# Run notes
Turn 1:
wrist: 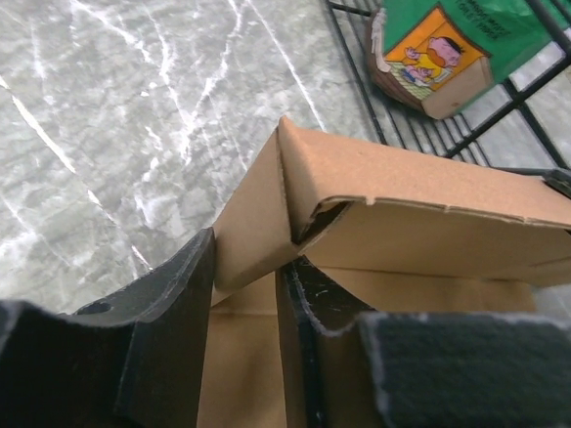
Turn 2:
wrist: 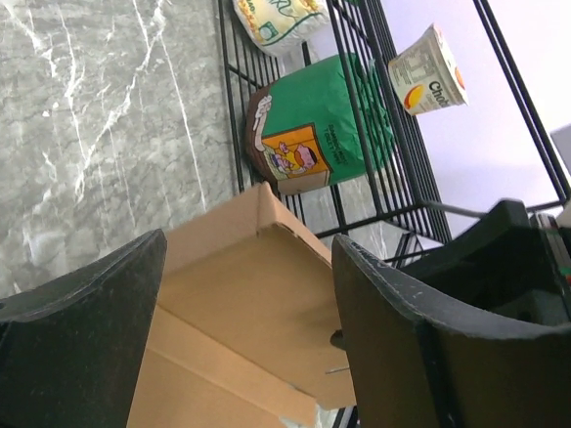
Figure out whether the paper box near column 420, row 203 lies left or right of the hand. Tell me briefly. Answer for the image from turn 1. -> Right, no doubt.
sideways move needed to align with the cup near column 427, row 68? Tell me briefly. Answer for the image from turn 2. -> Estimate: 166 millimeters to the right.
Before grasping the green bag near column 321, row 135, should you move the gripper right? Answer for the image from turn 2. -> yes
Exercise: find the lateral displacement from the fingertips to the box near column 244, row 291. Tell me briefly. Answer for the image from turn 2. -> Approximately 4 millimeters to the left.
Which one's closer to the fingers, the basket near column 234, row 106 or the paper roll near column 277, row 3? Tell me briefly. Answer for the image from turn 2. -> The nearer one: the basket.
